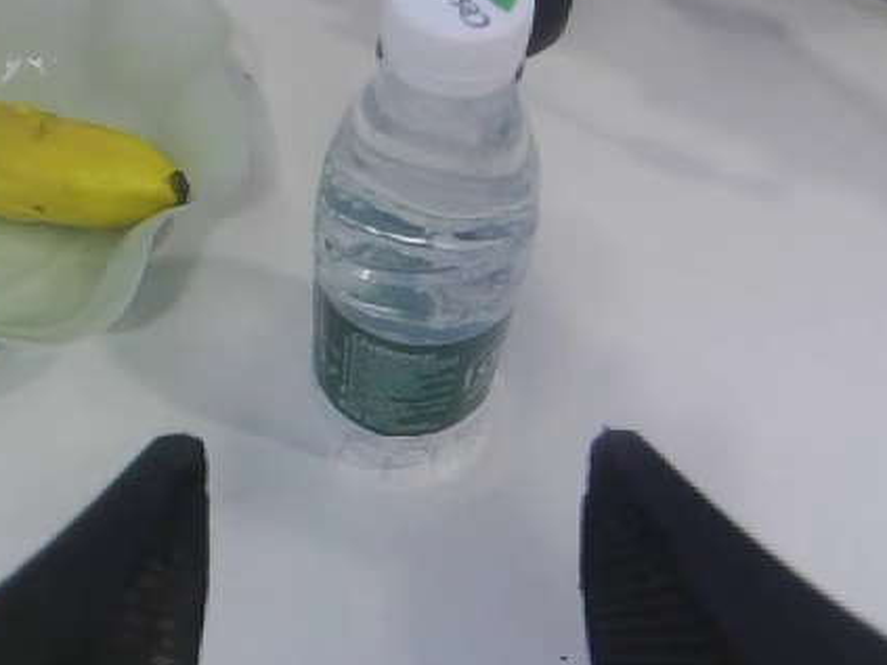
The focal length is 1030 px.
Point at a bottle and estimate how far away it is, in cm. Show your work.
Position in the image: (428, 183)
Edge pixels: (317, 207), (537, 207)
Apparent size = 537 - 317 = 220 px
Physical size ≈ 5.5 cm
Distance = focal length · physical size / apparent size = 1030 · 5.5 / 220 = 25.8 cm
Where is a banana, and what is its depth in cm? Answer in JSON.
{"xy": [13, 162], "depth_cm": 35.5}
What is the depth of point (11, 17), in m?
0.421
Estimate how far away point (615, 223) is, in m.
0.407
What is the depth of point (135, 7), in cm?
40.3
